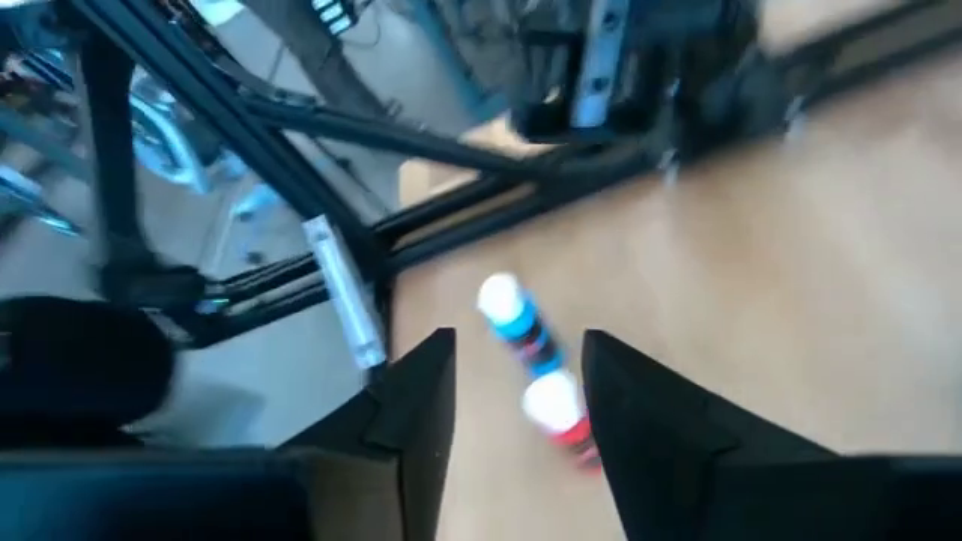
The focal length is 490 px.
**If the hand keeps moving straight where it points, how far until the fingertips are level with the red bottle at 556,409?
A) 21.9 cm
B) 12.5 cm**
B

**If the hand keeps moving straight where it points, how far until the fingertips are level with the blue bottle at 511,314?
A) 11.8 cm
B) 34.8 cm
C) 20.2 cm**
C

**what in-plane offset gets the end effector aligned with the red bottle at 556,409 in the wrist cam view
A) 3.2 cm left; 11.0 cm up
B) 3.2 cm left; 11.0 cm down
C) 3.2 cm right; 11.0 cm down
D) 3.2 cm right; 11.0 cm up**
C

